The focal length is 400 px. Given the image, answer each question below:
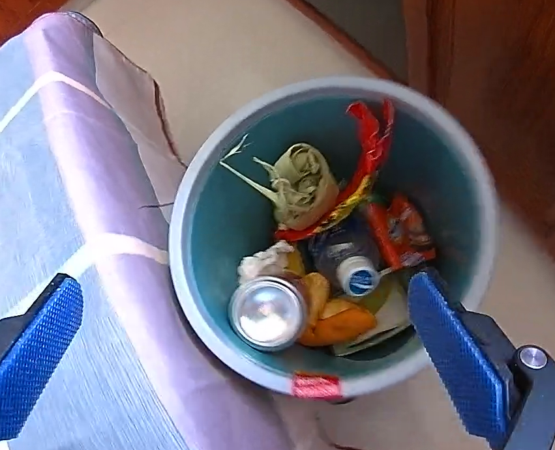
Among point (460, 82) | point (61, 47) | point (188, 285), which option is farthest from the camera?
point (460, 82)

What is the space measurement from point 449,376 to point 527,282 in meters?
0.622

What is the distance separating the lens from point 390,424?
591 millimetres

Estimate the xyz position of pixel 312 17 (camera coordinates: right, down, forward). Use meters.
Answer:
(0.081, -0.433, 0.759)

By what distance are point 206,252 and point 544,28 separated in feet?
1.166

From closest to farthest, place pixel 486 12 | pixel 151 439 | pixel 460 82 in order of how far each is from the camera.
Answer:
pixel 151 439
pixel 486 12
pixel 460 82

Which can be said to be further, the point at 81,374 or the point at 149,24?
the point at 149,24

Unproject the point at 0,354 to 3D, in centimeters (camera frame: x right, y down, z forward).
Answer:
(-5.7, 3.0, 6.7)

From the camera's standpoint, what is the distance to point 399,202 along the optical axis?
1.378 ft

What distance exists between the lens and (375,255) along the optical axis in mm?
365

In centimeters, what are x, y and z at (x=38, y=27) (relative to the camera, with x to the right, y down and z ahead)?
(-29.8, -23.8, 38.7)

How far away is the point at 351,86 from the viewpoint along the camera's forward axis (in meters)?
0.297

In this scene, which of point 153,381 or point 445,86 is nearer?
point 153,381

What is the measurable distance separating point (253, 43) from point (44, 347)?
942mm

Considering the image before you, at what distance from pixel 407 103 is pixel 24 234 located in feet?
1.057

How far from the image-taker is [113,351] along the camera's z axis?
0.227 m

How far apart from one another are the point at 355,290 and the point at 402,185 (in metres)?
0.126

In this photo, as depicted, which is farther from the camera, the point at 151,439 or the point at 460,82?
the point at 460,82

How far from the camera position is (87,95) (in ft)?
1.229

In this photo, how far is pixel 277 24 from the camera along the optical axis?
892 mm

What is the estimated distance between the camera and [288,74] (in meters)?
0.847

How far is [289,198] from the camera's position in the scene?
1.200ft

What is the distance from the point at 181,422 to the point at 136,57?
1053mm
